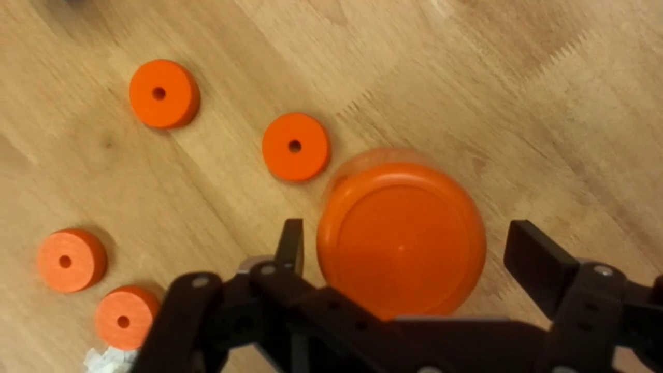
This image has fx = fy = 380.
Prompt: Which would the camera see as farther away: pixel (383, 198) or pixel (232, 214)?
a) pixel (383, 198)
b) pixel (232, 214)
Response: b

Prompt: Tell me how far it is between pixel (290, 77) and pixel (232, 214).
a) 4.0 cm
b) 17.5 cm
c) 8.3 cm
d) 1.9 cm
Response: c

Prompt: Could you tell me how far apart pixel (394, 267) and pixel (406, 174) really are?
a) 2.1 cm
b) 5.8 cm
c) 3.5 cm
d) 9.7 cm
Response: c

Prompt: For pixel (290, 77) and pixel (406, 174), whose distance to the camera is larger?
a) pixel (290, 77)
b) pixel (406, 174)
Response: a

